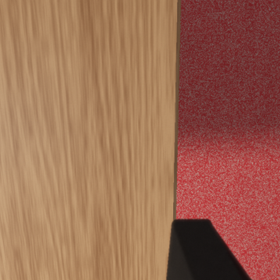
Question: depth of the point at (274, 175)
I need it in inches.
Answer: It's roughly 50.5 in from the lens.

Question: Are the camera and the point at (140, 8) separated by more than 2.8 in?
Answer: yes

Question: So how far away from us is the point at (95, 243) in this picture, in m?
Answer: Roughly 0.201 m from the viewpoint.

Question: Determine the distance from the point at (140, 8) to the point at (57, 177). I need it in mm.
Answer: About 85 mm.

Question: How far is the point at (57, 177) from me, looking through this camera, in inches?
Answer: I'd say 7.3 in.

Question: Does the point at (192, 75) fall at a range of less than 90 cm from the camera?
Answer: no

